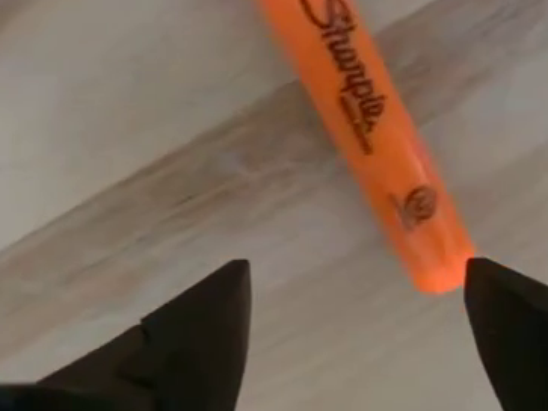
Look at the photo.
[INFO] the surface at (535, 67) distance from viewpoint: 12 cm.
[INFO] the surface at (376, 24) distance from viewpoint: 11 cm.
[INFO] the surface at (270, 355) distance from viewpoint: 15 cm.
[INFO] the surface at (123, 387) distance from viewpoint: 6 cm.
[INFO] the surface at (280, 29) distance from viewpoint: 10 cm.
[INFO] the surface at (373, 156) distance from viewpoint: 11 cm.
